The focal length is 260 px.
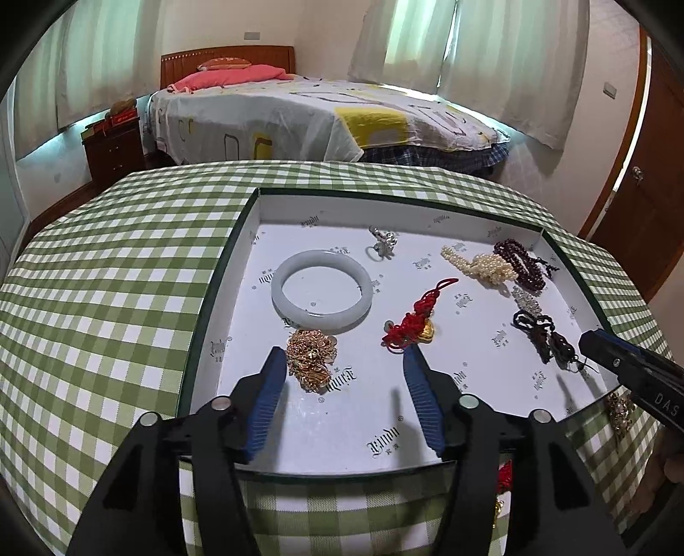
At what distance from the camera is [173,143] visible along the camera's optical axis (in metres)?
1.023

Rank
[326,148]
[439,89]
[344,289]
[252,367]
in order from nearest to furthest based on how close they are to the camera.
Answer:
[252,367] < [344,289] < [326,148] < [439,89]

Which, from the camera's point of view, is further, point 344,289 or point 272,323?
point 344,289

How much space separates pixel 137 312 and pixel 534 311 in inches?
12.69

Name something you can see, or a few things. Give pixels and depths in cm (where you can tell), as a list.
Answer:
- silver ring (383, 244)
- red knot charm (417, 321): 16.0 cm
- shallow white tray (240, 265): 17.8 cm
- white jade bangle (322, 290)
- green checked cloth (107, 274)

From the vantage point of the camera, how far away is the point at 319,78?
189.4 centimetres

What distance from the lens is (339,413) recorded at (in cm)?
12.7

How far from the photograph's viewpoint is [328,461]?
108mm

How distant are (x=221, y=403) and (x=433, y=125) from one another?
82.1cm

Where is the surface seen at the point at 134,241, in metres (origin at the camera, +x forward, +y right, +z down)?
(0.198, -0.214, -0.045)

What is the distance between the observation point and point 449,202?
0.301 m

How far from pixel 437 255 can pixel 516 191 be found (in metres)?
0.432

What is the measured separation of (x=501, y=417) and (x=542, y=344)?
0.498 feet

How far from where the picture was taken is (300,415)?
0.123 metres

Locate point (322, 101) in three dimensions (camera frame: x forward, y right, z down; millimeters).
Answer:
(470, -51, -404)

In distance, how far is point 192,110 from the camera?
75.6 cm

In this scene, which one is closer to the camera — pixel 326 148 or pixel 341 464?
pixel 341 464

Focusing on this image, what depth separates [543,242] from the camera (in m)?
0.253
